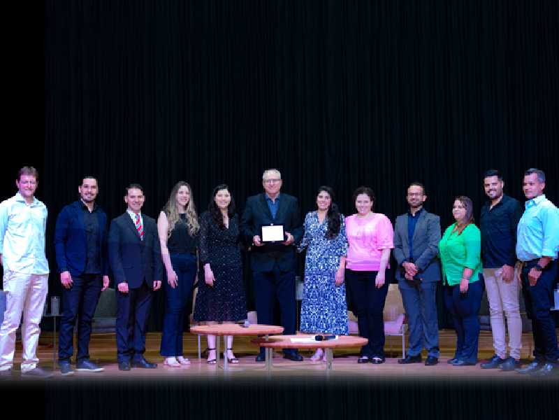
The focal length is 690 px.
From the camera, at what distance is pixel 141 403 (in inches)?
162

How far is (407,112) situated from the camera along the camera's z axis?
32.5ft

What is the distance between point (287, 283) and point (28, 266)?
2.19m

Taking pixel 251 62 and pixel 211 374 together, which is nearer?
pixel 211 374

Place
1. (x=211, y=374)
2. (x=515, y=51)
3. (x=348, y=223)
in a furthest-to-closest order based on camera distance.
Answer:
1. (x=515, y=51)
2. (x=348, y=223)
3. (x=211, y=374)

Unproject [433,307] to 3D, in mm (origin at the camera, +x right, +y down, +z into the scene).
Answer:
(1339, 847, 5957)

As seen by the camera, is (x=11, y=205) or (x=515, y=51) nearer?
(x=11, y=205)

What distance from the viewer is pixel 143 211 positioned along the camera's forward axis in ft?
32.8

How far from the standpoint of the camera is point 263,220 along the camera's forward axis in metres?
6.13

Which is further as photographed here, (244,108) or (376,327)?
(244,108)

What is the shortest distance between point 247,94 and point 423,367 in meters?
5.65

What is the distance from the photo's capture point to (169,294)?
5.93 meters

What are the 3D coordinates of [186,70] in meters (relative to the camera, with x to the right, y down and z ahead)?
(-1.37, -2.07, 10.16)

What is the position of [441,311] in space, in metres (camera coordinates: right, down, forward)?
(2.30, 1.44, 9.73)

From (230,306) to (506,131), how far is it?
18.4ft

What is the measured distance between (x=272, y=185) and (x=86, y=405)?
2.69 m

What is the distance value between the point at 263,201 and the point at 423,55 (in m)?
4.85

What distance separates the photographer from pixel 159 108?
10172 millimetres

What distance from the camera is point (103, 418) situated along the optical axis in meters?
3.83

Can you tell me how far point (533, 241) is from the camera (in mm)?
5172

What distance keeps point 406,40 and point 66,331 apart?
6.67 m

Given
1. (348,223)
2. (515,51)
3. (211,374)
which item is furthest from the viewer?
(515,51)

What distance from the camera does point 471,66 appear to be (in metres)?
9.83
